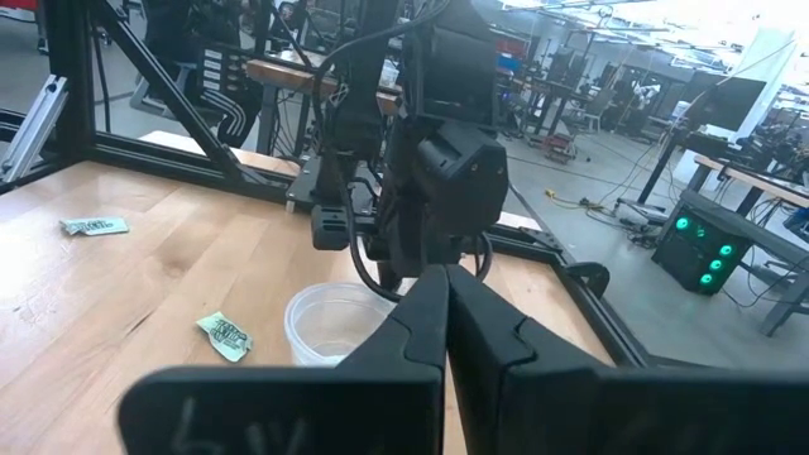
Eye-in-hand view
The small packet @ 231,341 — how wide is it in reality?
about 2.5 cm

Find the distance between the small packet @ 231,341 and the camera.
about 34.6 cm

